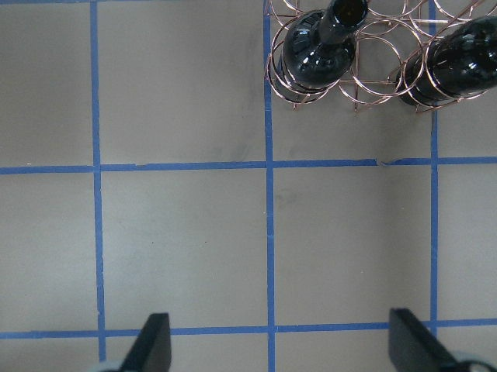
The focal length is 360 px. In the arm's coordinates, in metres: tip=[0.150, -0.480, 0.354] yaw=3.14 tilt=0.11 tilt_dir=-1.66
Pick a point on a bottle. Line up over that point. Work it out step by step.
Bottle: pixel (318, 53)
Going straight down, the gripper lands at: (257, 231)
Error right in the picture ≈ 0.055 m
Error up in the picture ≈ 0.181 m
Picture right, in the arm's axes = (cos(yaw), sin(yaw)) = (cos(3.14), sin(3.14)) = (-1.000, 0.002)
Picture up, in the arm's axes = (-sin(yaw), cos(yaw)) = (-0.002, -1.000)
Move = error right · picture right + error up · picture up = 0.055 · (-1.000, 0.002) + 0.181 · (-0.002, -1.000) = (-0.055, -0.181) m
Target = tip + move = (0.150, -0.480) + (-0.055, -0.181) = (0.095, -0.661) m
Length of the move = √((-0.055)² + (-0.181)²) = 0.189 m
Already lined up (within 0.02 m)? 0.189 ≥ 0.02, so no
